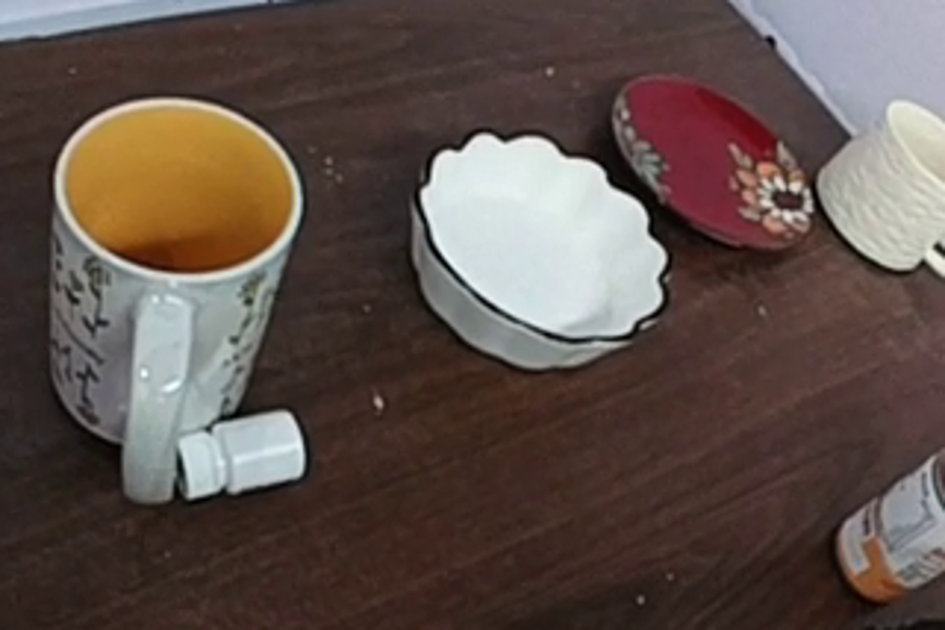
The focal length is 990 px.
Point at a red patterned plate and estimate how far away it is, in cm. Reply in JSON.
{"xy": [696, 145], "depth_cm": 65.3}
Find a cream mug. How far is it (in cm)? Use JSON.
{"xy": [172, 189], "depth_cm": 36.0}
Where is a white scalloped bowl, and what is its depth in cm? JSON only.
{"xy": [540, 257], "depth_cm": 53.0}
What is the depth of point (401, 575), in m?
0.415
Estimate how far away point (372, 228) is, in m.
0.507
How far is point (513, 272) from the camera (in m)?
0.516
